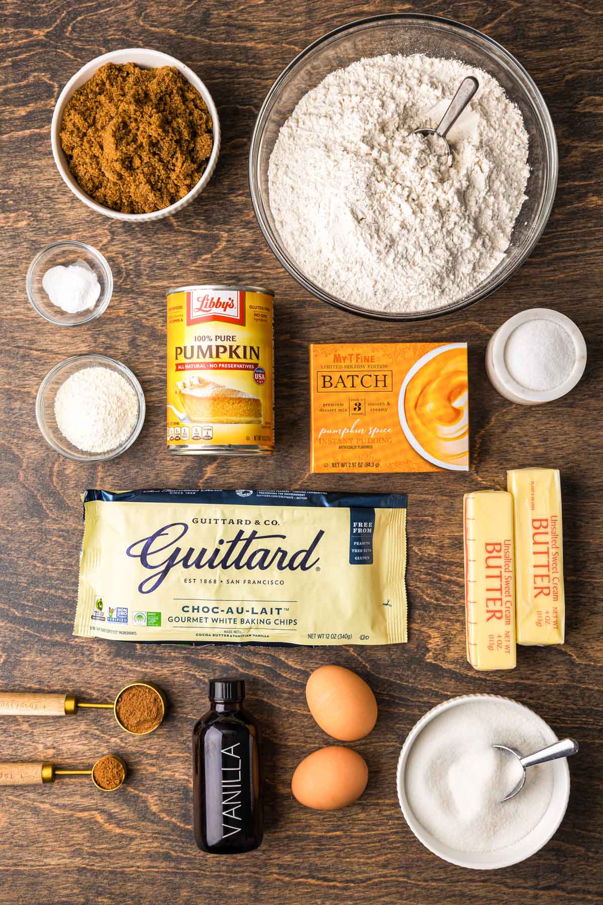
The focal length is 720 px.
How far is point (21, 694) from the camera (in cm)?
51.1
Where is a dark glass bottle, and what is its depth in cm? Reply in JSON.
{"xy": [227, 773], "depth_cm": 48.0}
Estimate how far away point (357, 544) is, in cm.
51.3
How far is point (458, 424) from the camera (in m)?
0.504
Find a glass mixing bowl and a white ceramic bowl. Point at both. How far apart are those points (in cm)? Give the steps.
Glass mixing bowl: pixel (409, 42), depth ≈ 47.4 cm
White ceramic bowl: pixel (509, 850), depth ≈ 48.3 cm
Difference across the image ≈ 54.2 cm
Depth difference = 48.3 - 47.4 = 0.9 cm
Straight-line distance = √(difference across the image² + depth difference²) = √(54.2² + 0.9²) = 54.2 cm
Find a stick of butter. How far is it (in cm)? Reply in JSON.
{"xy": [490, 579], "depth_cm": 48.7}
